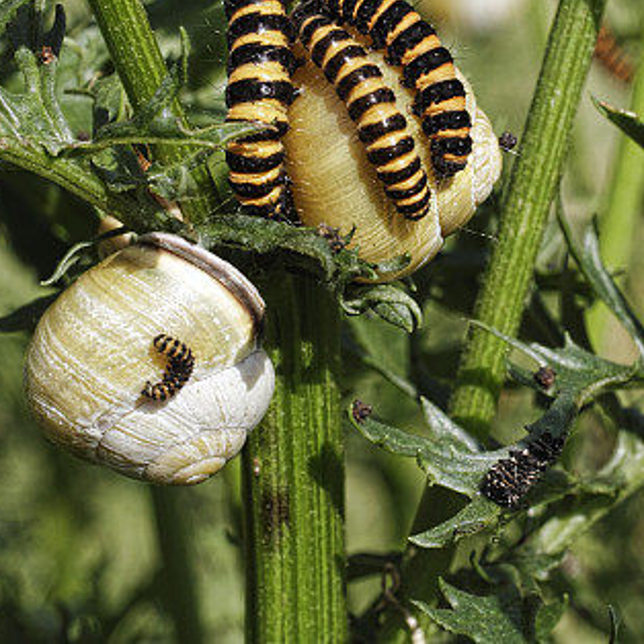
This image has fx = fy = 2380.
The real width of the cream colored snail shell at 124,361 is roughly 0.7 inches.
